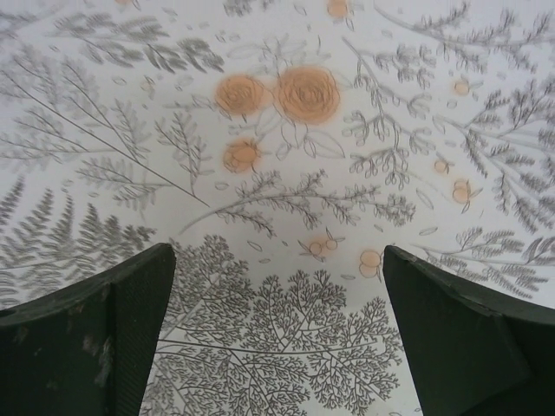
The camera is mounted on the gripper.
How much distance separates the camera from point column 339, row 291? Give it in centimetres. ~18.3 cm
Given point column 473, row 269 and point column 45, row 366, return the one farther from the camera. point column 473, row 269
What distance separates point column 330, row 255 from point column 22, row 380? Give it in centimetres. ~14.6 cm
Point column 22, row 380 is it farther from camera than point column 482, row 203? no
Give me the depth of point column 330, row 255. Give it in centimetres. ~18.7 cm
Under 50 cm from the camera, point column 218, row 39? yes
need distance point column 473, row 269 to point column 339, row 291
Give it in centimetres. ~7.6 cm
